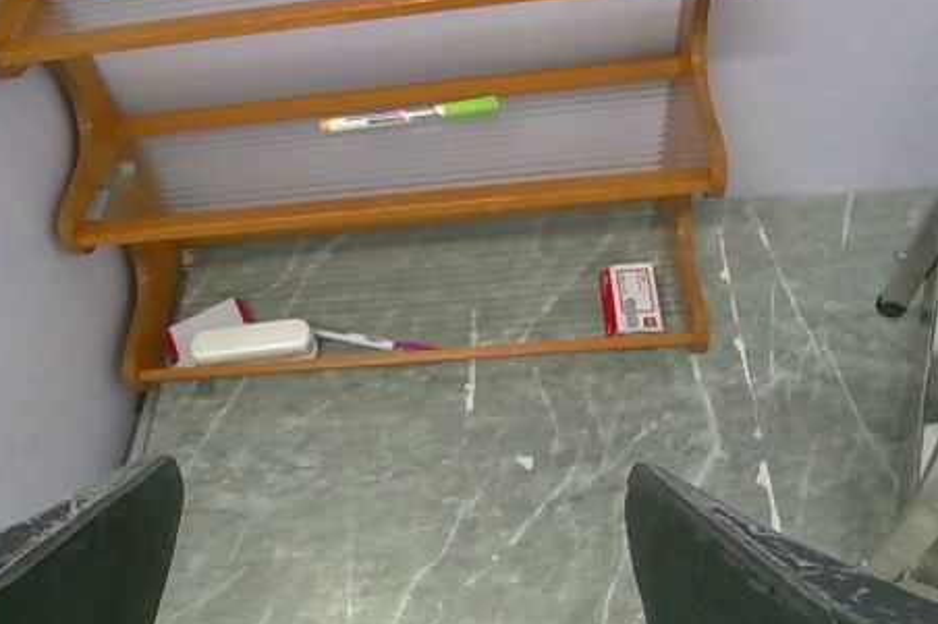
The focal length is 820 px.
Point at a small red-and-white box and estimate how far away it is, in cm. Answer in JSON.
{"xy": [631, 297], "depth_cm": 68.2}
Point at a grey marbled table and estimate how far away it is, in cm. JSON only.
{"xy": [428, 556], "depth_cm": 61.3}
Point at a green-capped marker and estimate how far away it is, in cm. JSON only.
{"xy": [409, 112], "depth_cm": 64.8}
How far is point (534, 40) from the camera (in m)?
0.636
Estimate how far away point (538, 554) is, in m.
0.603
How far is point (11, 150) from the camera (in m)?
0.578
